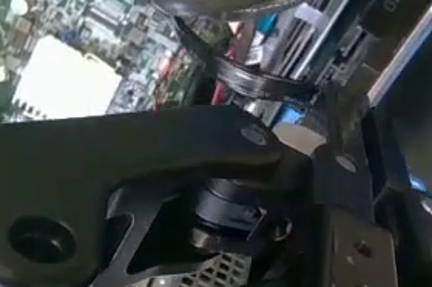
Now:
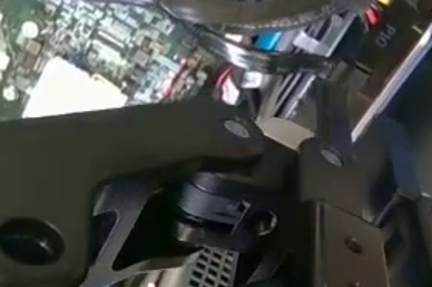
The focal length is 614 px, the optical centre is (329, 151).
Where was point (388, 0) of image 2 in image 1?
out of view
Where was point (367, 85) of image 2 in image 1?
[375, 56]
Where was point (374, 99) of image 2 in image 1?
[381, 71]
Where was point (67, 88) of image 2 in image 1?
[60, 68]
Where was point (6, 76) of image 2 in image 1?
out of view
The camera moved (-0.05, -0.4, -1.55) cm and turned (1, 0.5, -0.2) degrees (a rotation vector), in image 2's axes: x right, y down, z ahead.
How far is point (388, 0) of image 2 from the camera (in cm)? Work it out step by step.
In image 1: out of view, so can't triangulate
Depth ≈ 18.2 cm
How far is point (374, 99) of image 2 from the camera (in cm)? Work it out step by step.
In image 1: (381, 71)
Lens distortion: small
Without the rotation = (381, 71) rotated by (-1, -0.5, 0.2) degrees = (376, 82)
Shift in y = 82 - 99 = -17 px
Pixels from centre = 82 - 151 = -69 px
Depth = (focal length * move down - pixels from centre * move ahead) / shift = (614 * (-0.4) - (-69) * (-1.55)) / (-17) = (-245.6 - 106.95) / (-17) = -352.55 / (-17) = 20.7 cm
